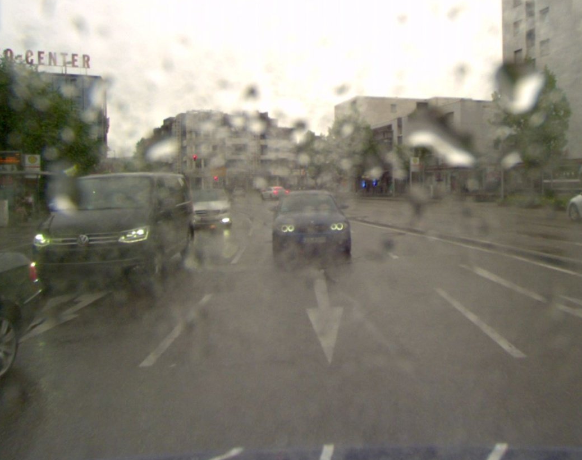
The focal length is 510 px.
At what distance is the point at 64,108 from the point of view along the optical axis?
33.7 meters

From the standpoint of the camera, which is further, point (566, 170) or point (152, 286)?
point (566, 170)

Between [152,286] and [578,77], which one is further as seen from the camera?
[578,77]

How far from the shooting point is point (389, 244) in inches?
526

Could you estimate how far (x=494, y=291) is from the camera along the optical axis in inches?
289

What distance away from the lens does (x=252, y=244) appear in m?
14.8

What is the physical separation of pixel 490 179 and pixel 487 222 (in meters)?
32.7

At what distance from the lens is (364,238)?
1546 cm

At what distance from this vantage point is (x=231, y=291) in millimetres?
8414

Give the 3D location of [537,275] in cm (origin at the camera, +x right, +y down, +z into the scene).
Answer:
(417, 75, 830)

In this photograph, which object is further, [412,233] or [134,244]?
[412,233]

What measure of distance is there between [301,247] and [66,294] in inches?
170

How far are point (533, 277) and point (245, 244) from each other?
28.0 ft

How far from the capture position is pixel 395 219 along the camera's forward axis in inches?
862

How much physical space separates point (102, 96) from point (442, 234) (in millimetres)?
40433

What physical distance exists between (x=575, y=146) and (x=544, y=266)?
3645cm

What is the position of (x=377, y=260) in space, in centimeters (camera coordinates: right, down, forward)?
(190, 62, 1077)

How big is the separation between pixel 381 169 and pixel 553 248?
53.8 meters

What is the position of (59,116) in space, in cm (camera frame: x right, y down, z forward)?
(-1438, -729, 3320)

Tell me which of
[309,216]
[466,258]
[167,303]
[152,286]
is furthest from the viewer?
[309,216]

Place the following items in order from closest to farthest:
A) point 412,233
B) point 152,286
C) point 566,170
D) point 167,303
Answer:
point 167,303, point 152,286, point 412,233, point 566,170

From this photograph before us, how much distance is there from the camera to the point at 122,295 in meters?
8.57

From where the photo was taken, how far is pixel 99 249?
321 inches
